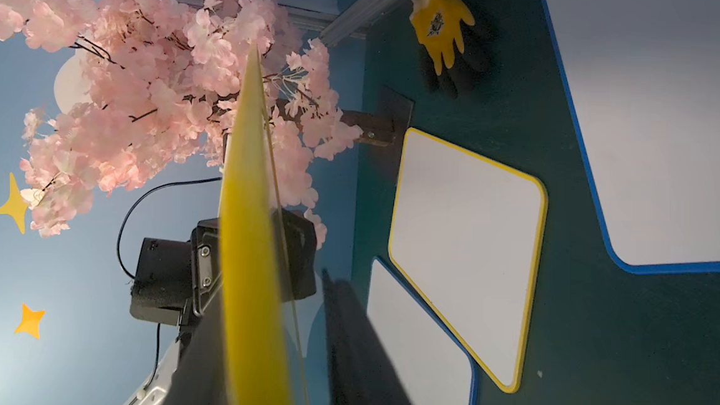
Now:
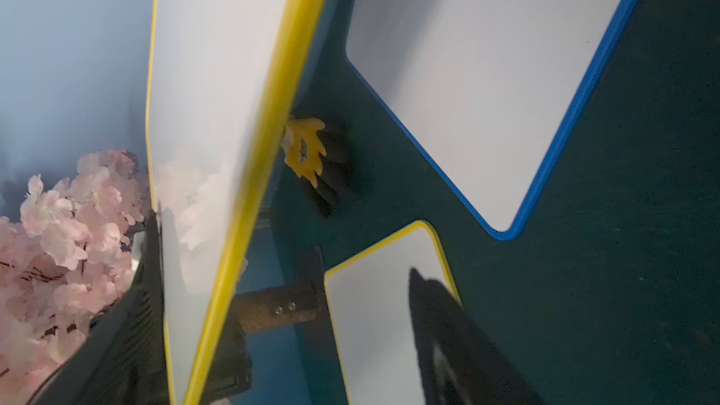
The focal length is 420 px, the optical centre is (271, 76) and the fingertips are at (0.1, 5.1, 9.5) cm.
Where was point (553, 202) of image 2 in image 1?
[702, 291]
